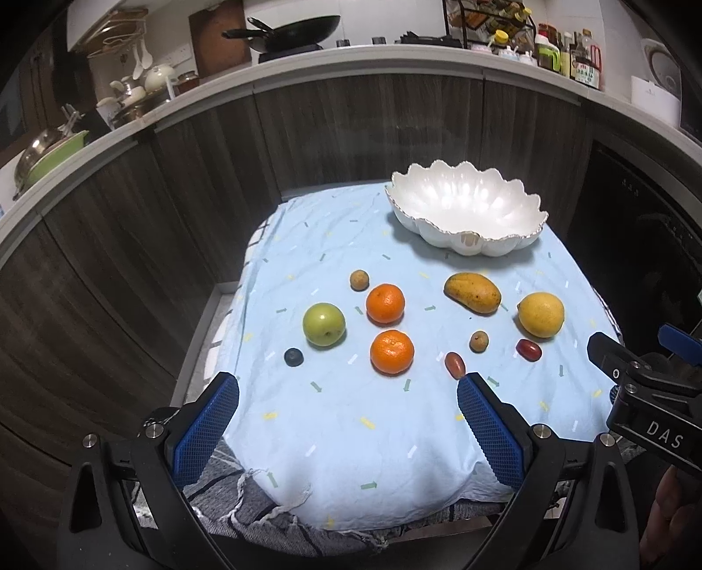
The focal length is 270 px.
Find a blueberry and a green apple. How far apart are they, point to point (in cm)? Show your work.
Blueberry: at (294, 356), depth ≈ 29.2 cm
Green apple: at (323, 324), depth ≈ 28.5 cm
Gap across the image ≈ 5.0 cm
Depth gap = 29.2 - 28.5 = 0.7 cm
Total distance = √(gap across the image² + depth gap²) = √(5.0² + 0.7²) = 5.0 cm
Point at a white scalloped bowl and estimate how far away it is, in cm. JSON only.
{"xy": [466, 209], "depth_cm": 47.4}
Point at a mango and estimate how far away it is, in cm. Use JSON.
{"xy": [472, 292], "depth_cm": 30.3}
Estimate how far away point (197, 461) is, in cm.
6.6
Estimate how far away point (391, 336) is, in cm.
27.0
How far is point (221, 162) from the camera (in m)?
0.653
